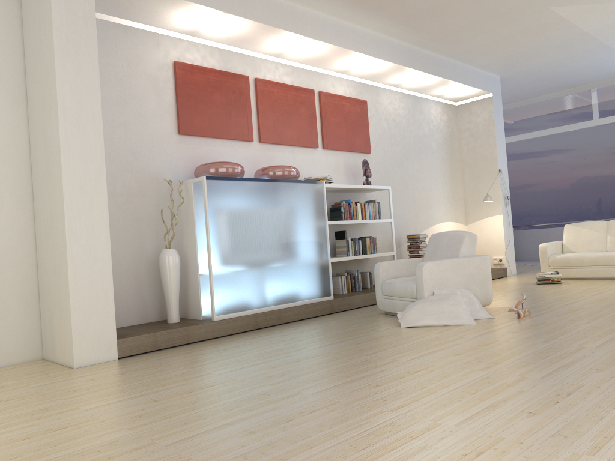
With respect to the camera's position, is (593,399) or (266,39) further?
(266,39)

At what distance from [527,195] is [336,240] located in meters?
10.4

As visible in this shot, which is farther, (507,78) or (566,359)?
(507,78)

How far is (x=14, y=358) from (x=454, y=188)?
294 inches

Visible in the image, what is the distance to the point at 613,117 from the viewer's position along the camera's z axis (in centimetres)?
1031

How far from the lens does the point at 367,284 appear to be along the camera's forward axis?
23.5 ft

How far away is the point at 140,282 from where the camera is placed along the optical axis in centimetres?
531

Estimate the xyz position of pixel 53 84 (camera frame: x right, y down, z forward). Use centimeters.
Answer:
(-202, -116, 423)

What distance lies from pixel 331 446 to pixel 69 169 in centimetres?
315

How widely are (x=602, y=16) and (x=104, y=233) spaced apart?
689cm

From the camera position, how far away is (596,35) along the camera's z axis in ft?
25.7

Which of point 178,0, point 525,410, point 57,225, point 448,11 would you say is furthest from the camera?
point 448,11

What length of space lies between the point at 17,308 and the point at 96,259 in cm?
91

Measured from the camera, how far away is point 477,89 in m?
9.03

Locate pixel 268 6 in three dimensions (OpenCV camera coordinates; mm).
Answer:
(-429, -2438, 5803)

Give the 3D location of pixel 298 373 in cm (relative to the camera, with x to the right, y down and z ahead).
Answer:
(-6, 93, 348)

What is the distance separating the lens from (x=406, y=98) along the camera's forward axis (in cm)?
876

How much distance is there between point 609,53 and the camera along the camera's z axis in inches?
345

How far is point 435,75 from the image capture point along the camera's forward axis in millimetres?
8085

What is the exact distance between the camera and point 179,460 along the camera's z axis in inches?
85.2

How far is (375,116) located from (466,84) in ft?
5.92

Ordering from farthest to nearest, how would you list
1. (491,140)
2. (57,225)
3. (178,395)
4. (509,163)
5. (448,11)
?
1. (509,163)
2. (491,140)
3. (448,11)
4. (57,225)
5. (178,395)
